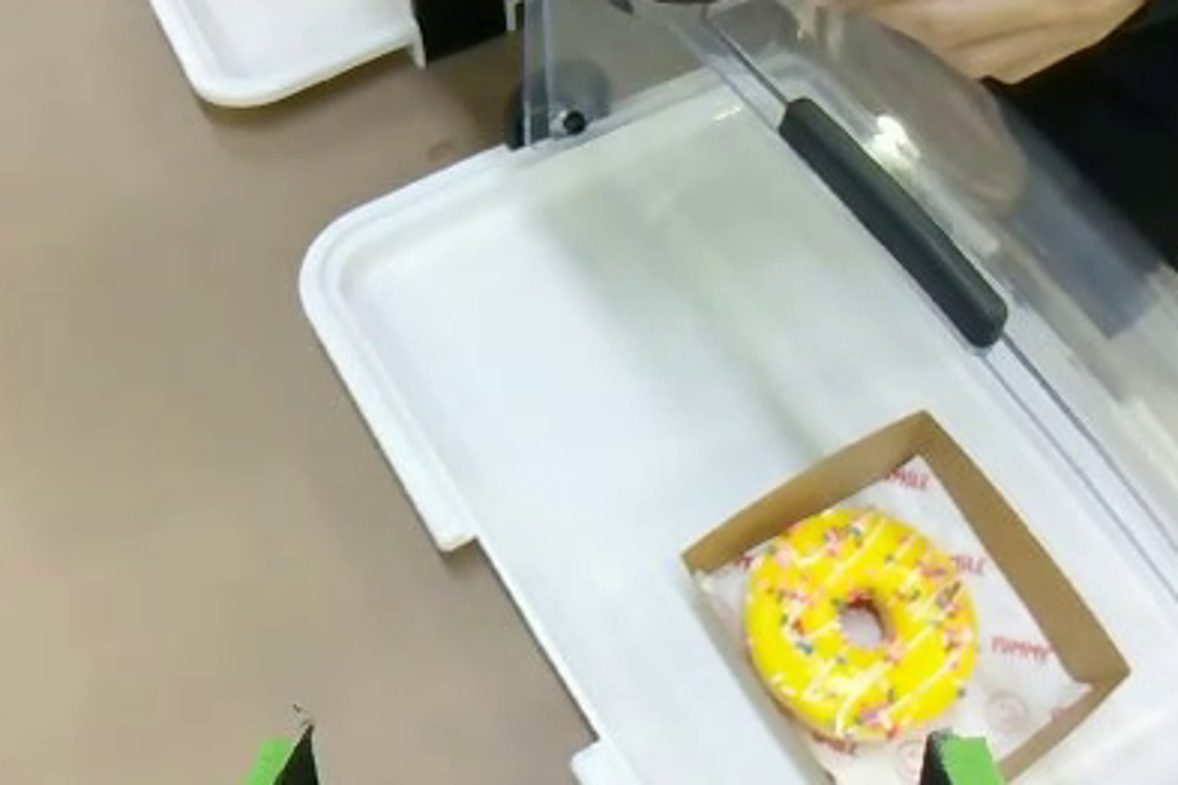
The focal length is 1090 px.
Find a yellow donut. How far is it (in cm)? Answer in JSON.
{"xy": [840, 558], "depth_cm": 41.1}
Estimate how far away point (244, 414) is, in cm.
48.7
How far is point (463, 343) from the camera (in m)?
0.495
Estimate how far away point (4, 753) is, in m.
0.410
